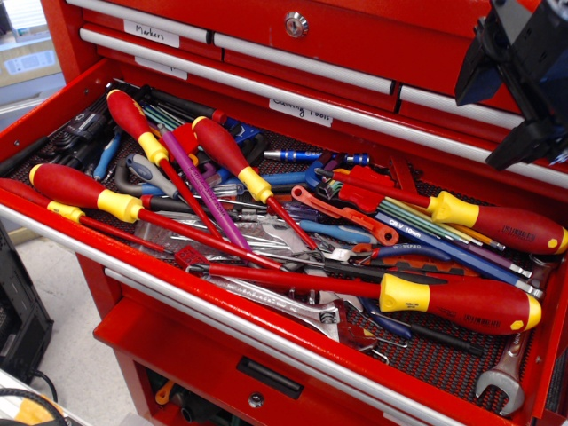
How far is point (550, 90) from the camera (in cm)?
28.5
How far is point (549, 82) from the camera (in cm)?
28.7
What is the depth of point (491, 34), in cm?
31.8
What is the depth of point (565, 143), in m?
0.287
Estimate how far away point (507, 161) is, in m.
0.320
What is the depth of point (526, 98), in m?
0.304
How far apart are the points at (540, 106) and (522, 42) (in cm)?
3.9
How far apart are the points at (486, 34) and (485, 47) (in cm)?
0.8
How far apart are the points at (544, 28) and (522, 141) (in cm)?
6.1
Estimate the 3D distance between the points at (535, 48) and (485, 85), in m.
0.074
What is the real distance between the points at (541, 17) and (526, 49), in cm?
1.9
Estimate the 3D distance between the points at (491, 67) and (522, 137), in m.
0.063
